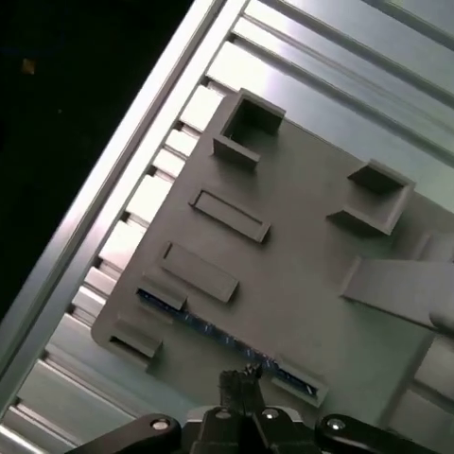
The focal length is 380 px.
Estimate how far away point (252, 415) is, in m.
0.13
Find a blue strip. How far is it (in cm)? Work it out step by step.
Position in the image: (189, 319)
Opposite edges: (137, 291), (316, 391)
Size in pixels = sqrt((316 - 137)^2 + (391 - 291)^2) = 205 px
True size: about 13.5 cm
Depth = focal length * true size / size in pixels = 380 * 13.5 / 205 = 25.0 cm
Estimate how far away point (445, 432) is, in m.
0.27
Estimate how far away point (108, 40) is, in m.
1.10
